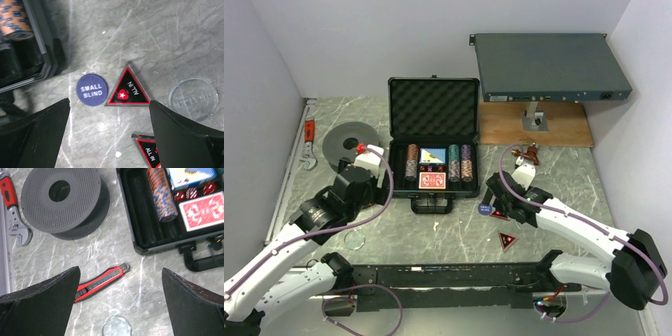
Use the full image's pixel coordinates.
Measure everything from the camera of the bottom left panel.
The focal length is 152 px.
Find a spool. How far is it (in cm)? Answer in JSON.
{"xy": [62, 199], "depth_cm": 35.7}
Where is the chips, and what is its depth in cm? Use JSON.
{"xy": [160, 194], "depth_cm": 31.4}
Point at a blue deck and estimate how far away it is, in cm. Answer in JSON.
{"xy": [188, 175], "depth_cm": 32.9}
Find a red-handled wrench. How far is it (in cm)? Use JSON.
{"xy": [12, 213], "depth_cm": 42.2}
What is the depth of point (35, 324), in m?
0.078
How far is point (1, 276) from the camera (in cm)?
42.5
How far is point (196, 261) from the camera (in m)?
0.304
